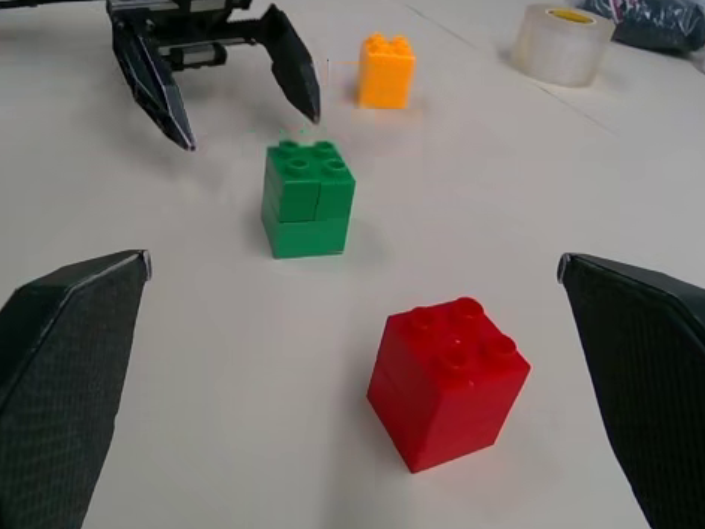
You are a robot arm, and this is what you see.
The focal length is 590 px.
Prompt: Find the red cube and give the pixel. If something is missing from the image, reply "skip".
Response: (447, 383)

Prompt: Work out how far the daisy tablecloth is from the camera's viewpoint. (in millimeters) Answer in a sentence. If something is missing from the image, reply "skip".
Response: skip

